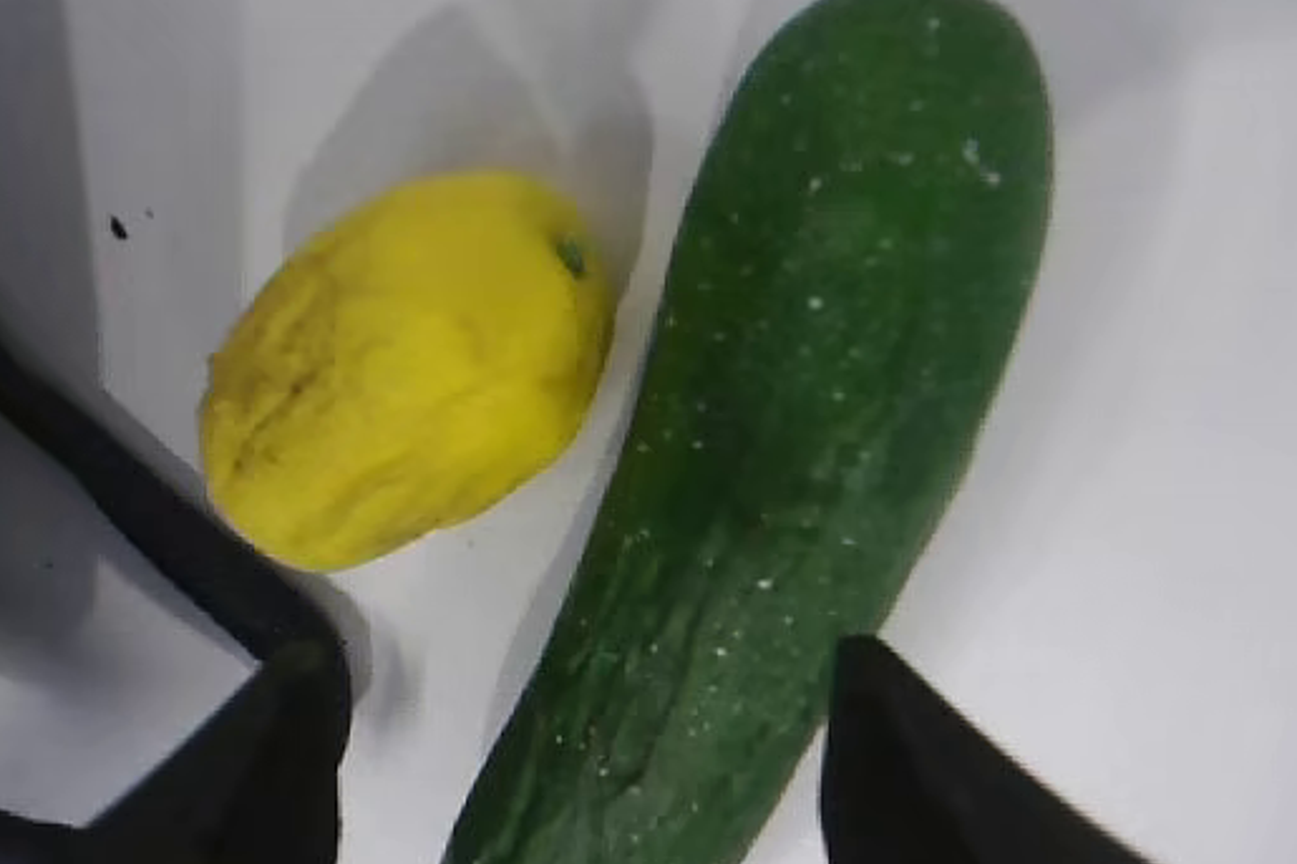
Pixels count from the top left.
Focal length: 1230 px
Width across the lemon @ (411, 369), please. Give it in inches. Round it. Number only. 2
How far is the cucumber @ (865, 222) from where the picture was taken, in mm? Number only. 163
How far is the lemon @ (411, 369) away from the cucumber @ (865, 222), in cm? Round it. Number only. 7
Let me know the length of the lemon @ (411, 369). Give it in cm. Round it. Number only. 8
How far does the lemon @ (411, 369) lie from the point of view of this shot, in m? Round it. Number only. 0.20
